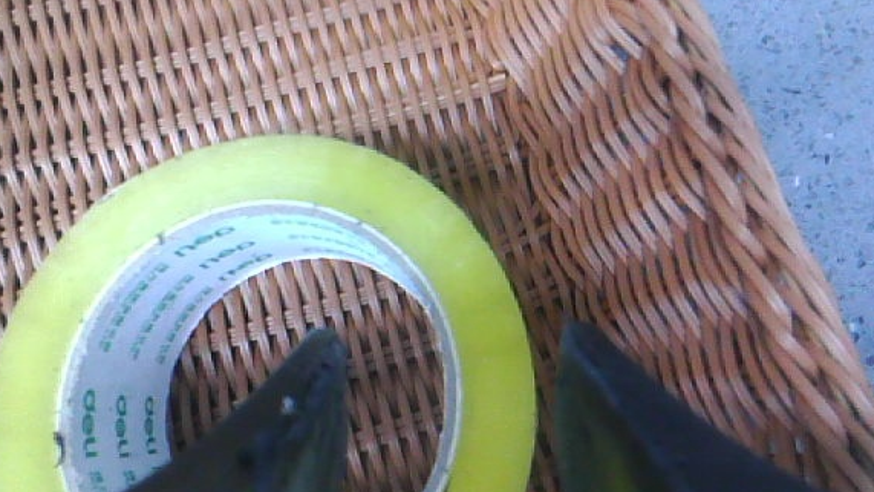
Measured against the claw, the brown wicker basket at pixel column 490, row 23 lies right.
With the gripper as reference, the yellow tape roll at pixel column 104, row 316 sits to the left.
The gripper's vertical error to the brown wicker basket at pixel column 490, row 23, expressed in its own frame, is 4 cm up.
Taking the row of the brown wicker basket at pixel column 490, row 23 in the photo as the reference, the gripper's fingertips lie below it.
